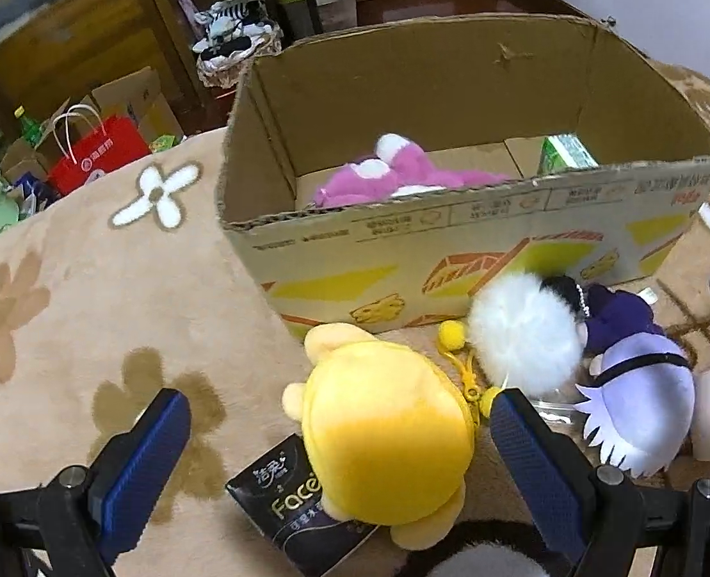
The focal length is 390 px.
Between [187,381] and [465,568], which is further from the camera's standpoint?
[187,381]

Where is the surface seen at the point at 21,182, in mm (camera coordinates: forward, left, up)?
(661, 788, 251)

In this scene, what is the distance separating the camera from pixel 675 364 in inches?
5.40

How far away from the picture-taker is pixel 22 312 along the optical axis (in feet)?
0.904

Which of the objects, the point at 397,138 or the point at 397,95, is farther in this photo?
the point at 397,95

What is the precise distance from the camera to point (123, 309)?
25.7 cm

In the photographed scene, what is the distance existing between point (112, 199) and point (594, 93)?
1.402ft

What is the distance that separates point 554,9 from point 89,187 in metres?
1.867

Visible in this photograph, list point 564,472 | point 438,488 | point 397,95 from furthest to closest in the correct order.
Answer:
point 397,95, point 438,488, point 564,472

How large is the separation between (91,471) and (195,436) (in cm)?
15.1

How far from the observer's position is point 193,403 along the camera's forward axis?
0.215 metres

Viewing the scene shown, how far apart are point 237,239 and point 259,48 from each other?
1091 millimetres

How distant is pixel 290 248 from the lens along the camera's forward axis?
143 mm

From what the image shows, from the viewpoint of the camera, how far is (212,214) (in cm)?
28.7

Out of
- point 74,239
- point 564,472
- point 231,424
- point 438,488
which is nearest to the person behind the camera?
point 564,472

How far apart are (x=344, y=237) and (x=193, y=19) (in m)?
1.272

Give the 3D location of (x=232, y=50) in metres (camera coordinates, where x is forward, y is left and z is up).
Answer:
(0.935, 0.343, 0.673)

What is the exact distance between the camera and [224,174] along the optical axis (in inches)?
5.71

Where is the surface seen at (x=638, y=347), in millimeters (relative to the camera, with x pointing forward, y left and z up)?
(153, -137, -29)

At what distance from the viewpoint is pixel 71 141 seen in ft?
2.406

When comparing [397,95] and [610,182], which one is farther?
[397,95]

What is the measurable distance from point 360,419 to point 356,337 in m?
0.046

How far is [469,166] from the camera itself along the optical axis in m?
0.272
